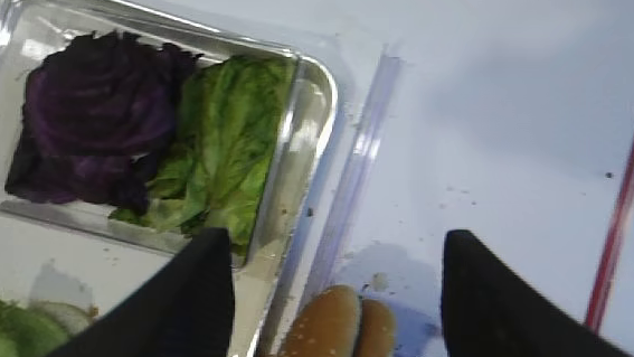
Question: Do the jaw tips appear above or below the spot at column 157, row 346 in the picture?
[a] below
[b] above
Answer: [b]

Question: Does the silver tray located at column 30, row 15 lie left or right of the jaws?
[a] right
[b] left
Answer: [b]

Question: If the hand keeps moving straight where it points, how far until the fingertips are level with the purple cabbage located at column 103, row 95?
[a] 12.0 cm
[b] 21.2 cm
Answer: [b]

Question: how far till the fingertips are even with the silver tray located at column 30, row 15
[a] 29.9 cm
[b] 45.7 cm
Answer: [a]

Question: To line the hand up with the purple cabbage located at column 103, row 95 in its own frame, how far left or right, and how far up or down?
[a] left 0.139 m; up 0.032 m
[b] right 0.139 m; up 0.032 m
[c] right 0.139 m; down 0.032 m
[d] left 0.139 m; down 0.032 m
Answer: [d]

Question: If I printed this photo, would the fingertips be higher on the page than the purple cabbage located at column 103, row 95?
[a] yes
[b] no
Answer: [b]

